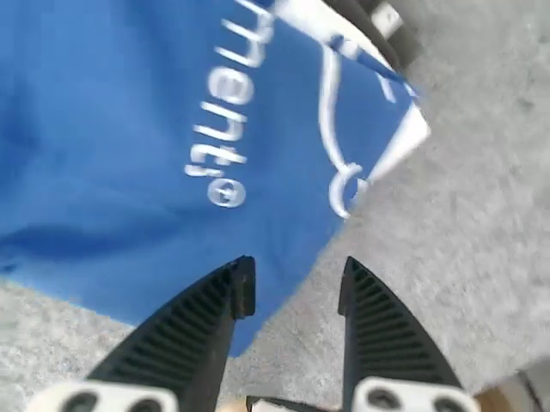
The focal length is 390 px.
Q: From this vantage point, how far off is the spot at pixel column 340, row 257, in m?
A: Around 0.242m
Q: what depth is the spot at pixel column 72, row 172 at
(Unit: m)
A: Around 0.144m
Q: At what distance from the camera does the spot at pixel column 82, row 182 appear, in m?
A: Around 0.145m
